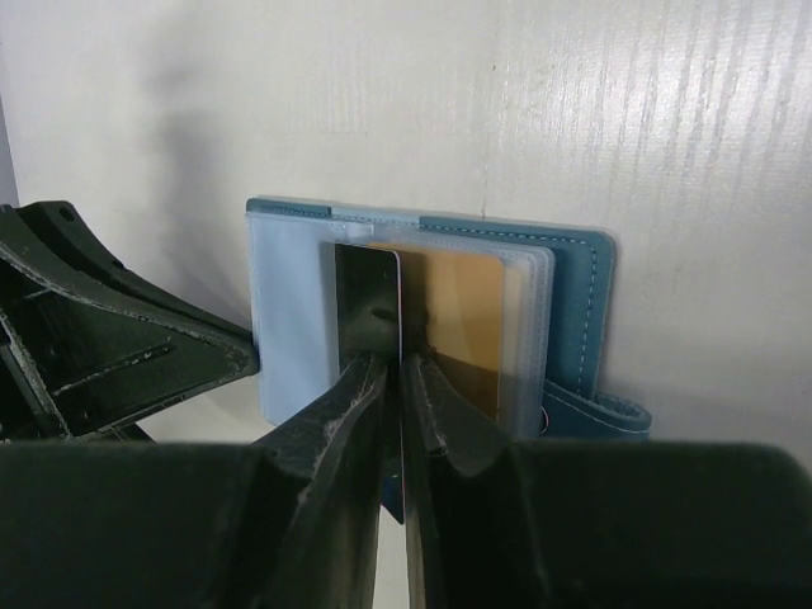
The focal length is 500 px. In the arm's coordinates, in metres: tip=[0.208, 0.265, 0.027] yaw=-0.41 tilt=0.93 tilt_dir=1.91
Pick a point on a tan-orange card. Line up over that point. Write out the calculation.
Tan-orange card: pixel (458, 286)
Spot straight below the gripper: (438, 346)
Gap right in the picture ~ 0.015 m
Gap up in the picture ~ 0.024 m
Picture right, in the arm's axes = (cos(yaw), sin(yaw)) = (cos(-0.41), sin(-0.41)) = (0.917, -0.399)
Picture up, in the arm's axes = (-sin(yaw), cos(yaw)) = (0.399, 0.917)
Move = gap right * picture right + gap up * picture up = 0.015 * (0.917, -0.399) + 0.024 * (0.399, 0.917) = (0.023, 0.016) m
New position = tip + move = (0.208, 0.265) + (0.023, 0.016) = (0.231, 0.281) m
Length of the move = sqrt(0.023**2 + 0.016**2) = 0.028 m
Lined up to begin with (within 0.02 m)? 0.028 >= 0.02, so no
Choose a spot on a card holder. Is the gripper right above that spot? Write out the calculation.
Card holder: pixel (579, 411)
Spot straight below the gripper: (438, 346)
Gap right in the picture ~ 0.049 m
Gap up in the picture ~ -0.006 m
Picture right, in the arm's axes = (cos(yaw), sin(yaw)) = (cos(-0.41), sin(-0.41)) = (0.917, -0.399)
Picture up, in the arm's axes = (-sin(yaw), cos(yaw)) = (0.399, 0.917)
Move = gap right * picture right + gap up * picture up = 0.049 * (0.917, -0.399) + (-0.006) * (0.399, 0.917) = (0.043, -0.025) m
New position = tip + move = (0.208, 0.265) + (0.043, -0.025) = (0.251, 0.240) m
Length of the move = sqrt(0.043**2 + (-0.025)**2) = 0.050 m
Lined up (within 0.02 m)? 0.050 >= 0.02, so no
